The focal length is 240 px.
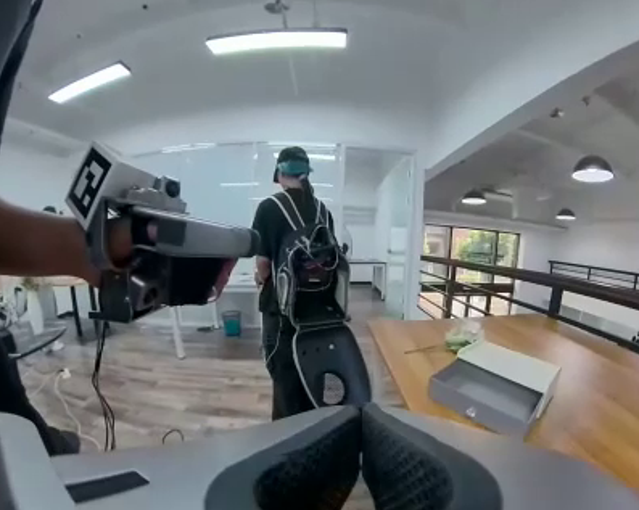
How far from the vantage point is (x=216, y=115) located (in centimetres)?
329.3

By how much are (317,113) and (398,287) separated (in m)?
2.859

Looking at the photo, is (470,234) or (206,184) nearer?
(206,184)

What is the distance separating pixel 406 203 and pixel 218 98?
3.149 meters

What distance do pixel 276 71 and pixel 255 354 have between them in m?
3.699

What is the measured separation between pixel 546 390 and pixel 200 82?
462.6cm

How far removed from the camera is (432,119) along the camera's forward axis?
3.121 meters

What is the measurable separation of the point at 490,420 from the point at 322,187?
10.860ft

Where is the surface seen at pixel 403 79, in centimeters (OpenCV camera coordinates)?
(109.5, -255.2, 301.0)

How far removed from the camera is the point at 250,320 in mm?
3430

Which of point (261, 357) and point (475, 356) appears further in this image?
point (261, 357)

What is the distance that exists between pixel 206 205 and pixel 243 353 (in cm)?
213.6

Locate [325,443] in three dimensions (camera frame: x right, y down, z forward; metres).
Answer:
(0.000, 0.071, 0.077)

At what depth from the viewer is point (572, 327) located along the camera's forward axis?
82.2 cm

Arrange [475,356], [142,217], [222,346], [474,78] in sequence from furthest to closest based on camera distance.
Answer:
[222,346], [474,78], [475,356], [142,217]

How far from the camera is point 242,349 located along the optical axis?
2.748 m

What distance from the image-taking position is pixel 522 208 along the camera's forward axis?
14.466ft

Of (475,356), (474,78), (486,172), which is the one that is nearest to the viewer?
(475,356)

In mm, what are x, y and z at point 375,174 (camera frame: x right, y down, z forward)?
(946, -1415, 4094)

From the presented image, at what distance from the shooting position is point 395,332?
3.304ft

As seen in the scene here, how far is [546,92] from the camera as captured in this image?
1.110m

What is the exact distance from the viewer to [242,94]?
3.208m

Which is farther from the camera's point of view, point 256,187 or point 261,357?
point 256,187
